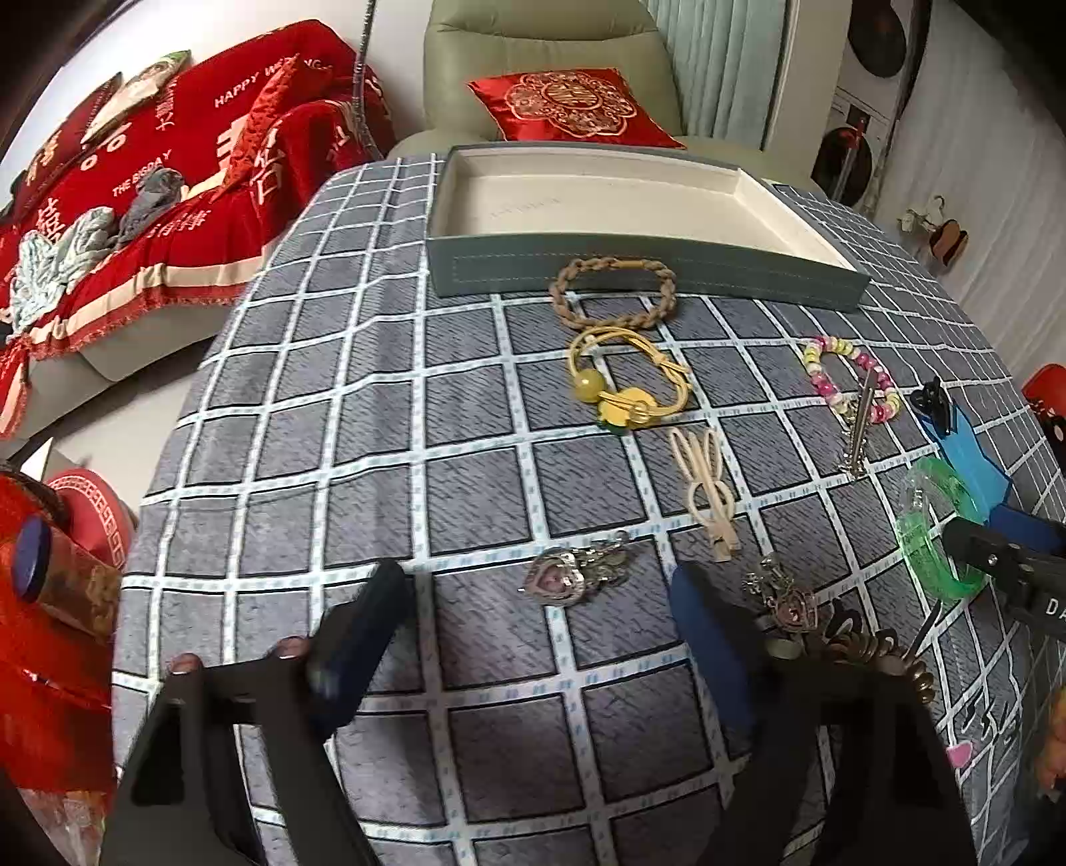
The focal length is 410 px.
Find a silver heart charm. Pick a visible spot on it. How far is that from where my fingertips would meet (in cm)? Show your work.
Where the fingertips would meet: pixel (537, 562), depth ≈ 13.1 cm
Silver heart charm: pixel (567, 577), depth ≈ 12.2 cm
Ahead = object depth - fingertip depth = 12.2 - 13.1 = -0.9 cm
Right of the fingertips ≈ 0.9 cm
Down from the fingertips ≈ 0.2 cm
Straight-line distance = sqrt(ahead^2 + right^2 + down^2) = sqrt((-0.9)^2 + 0.9^2 + 0.2^2) = 1.3 cm
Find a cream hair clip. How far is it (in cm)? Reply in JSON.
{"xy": [707, 493], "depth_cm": 13.8}
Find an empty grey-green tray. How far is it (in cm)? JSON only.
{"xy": [600, 274], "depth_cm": 19.7}
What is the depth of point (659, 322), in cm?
19.6
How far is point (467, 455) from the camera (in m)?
0.148
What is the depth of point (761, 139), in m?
0.853
